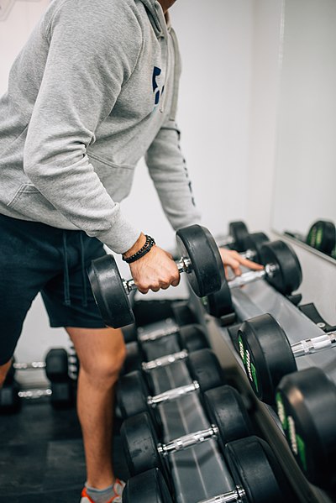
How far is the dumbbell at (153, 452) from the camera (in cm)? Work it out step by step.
Endpoints: (125, 454), (247, 412)
Real size ≈ 31.3 cm
Size in the image = √((247 - 125)² + (454 - 412)²) = 129 px
Focal length ≈ 360 px
Distance from the camera = focal length × real size / size in the image = 360 × 31.3 / 129 = 87.3 cm
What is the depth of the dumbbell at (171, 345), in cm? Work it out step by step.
Endpoints: (124, 358), (207, 342)
Real size ≈ 30.2 cm
Size in the image = √((207 - 124)² + (358 - 342)²) = 85 px
Distance from the camera = focal length × real size / size in the image = 360 × 30.2 / 85 = 127.9 cm
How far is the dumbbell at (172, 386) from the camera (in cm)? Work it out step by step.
Endpoints: (118, 410), (219, 363)
Real size ≈ 31.8 cm
Size in the image = √((219 - 118)² + (410 - 363)²) = 111 px
Distance from the camera = focal length × real size / size in the image = 360 × 31.8 / 111 = 103.1 cm
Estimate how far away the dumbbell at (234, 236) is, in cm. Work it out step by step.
Endpoints: (215, 238), (247, 238)
Real size ≈ 12.0 cm
Size in the image = 247 - 215 = 32 px
Distance from the camera = focal length × real size / size in the image = 360 × 12.0 / 32 = 135.0 cm
